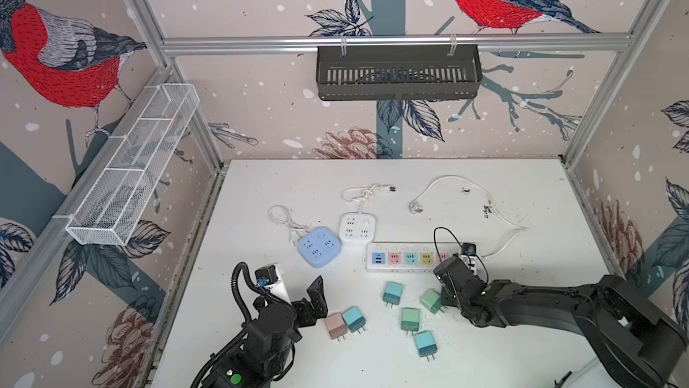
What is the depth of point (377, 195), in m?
1.139
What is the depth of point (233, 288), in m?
0.561
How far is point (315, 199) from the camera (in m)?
1.141
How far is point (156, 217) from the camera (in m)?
0.971
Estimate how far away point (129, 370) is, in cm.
84.6
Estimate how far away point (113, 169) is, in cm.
74.9
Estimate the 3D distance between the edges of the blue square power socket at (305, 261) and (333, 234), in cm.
10.4
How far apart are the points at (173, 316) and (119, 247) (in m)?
0.217
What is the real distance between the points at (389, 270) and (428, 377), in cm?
26.3
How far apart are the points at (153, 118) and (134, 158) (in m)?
0.129
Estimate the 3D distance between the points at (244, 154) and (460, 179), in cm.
72.7
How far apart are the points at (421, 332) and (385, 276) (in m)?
0.167
